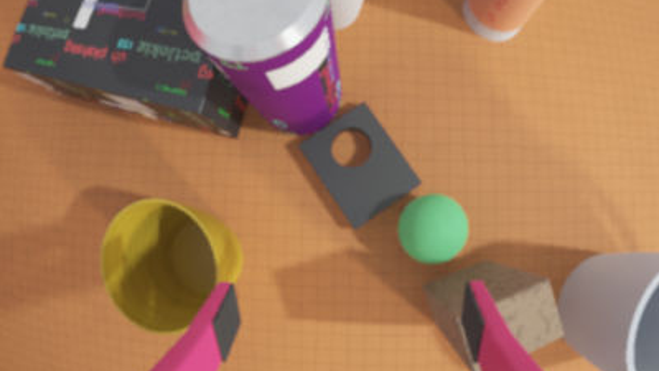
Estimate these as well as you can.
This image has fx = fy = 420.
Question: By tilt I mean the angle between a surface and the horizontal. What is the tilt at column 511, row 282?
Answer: ~90 degrees

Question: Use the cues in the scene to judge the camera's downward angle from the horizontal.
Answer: ~84 degrees

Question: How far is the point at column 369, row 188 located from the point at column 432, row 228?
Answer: ~5cm

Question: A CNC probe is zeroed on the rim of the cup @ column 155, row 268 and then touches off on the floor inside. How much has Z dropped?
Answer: ~7cm

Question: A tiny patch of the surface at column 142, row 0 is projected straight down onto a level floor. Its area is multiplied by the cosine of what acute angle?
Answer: ~0 degrees

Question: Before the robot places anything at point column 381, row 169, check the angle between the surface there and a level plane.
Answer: ~0 degrees

